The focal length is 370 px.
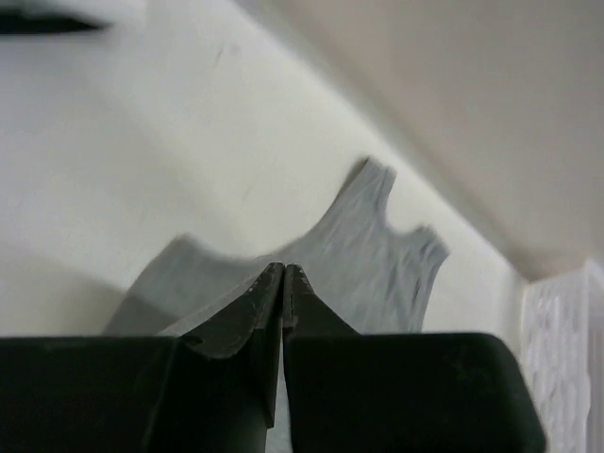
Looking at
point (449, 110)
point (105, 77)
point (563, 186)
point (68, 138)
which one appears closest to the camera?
point (68, 138)

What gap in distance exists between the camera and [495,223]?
591mm

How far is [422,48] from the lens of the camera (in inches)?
14.66

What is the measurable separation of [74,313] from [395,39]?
0.380 meters

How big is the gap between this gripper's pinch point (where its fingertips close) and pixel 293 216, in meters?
0.232

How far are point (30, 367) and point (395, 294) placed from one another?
455 mm

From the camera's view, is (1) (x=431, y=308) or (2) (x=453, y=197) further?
(2) (x=453, y=197)

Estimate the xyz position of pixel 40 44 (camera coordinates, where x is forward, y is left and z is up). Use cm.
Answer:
(26.3, 18.4, 13.5)

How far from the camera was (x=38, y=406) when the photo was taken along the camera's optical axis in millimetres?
31

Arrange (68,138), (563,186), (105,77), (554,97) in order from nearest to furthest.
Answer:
(68,138) → (105,77) → (554,97) → (563,186)

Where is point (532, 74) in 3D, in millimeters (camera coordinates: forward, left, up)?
(355, -232, 154)

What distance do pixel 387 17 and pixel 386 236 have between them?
241 mm

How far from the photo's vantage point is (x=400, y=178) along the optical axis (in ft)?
1.631

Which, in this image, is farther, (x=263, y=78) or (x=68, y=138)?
(x=263, y=78)

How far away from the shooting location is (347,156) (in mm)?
441

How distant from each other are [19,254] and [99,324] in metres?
0.069

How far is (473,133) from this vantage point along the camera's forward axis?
1.462 feet

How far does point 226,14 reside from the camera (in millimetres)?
365

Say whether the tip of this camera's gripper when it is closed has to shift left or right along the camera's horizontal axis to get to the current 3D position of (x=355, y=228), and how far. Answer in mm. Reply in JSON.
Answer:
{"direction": "right", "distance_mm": 75}

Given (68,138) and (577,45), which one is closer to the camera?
(68,138)

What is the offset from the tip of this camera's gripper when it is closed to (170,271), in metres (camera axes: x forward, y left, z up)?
(0.146, 0.095, -0.015)

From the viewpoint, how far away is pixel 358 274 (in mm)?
423

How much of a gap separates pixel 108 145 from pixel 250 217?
0.436 ft

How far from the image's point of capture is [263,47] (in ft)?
1.269

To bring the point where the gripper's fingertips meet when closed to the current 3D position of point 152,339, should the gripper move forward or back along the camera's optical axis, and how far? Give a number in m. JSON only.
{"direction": "back", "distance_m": 0.115}

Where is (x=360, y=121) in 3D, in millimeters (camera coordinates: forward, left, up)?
(465, -84, 140)

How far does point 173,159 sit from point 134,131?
0.037 metres
